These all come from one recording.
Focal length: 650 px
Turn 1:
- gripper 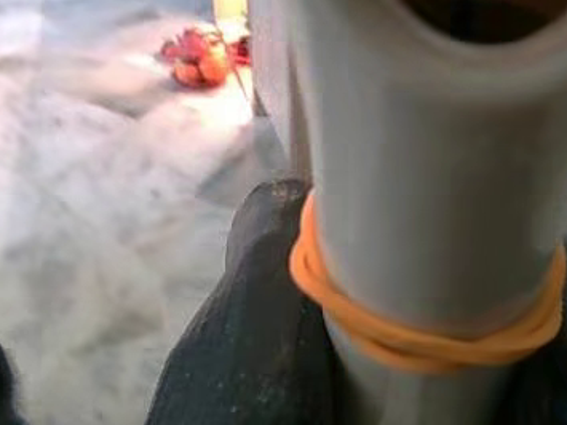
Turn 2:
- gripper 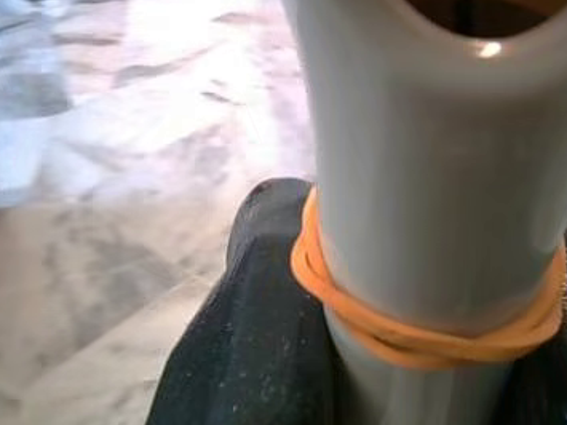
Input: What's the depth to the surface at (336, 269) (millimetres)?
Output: 61
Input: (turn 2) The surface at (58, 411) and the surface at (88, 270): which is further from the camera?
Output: surface at (88, 270)
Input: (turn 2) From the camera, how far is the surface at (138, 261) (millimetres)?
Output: 1196
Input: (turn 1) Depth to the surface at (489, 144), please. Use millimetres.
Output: 61
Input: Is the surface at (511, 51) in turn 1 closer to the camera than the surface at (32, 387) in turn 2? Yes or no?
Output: Yes.
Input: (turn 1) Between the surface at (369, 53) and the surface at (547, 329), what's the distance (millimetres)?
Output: 31
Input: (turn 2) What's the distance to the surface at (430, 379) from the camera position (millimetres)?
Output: 63
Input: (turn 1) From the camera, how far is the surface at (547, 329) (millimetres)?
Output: 61
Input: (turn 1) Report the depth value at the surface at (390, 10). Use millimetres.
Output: 61
